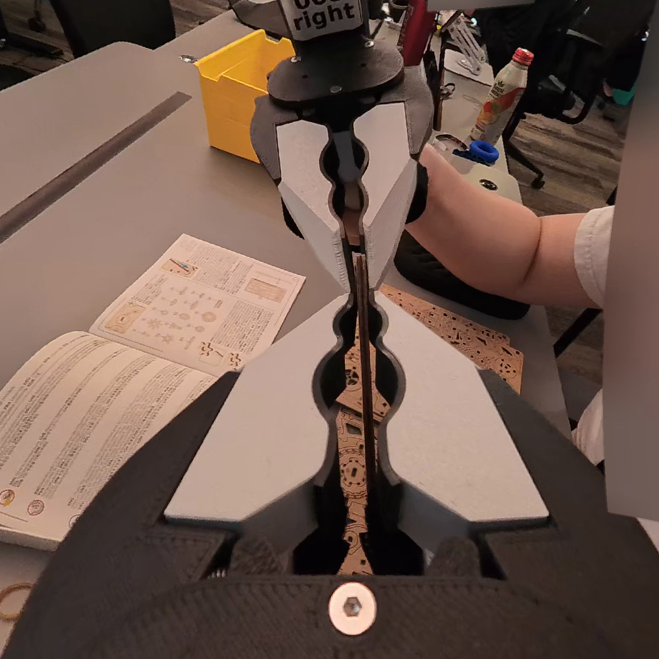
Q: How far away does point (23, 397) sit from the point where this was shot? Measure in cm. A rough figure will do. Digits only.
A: 29
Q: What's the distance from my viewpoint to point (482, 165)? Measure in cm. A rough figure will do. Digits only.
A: 74
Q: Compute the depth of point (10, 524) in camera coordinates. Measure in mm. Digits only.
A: 260
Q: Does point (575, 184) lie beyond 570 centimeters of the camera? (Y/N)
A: N
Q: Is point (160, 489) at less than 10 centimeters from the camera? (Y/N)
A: Y
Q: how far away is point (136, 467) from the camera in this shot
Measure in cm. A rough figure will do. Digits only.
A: 8
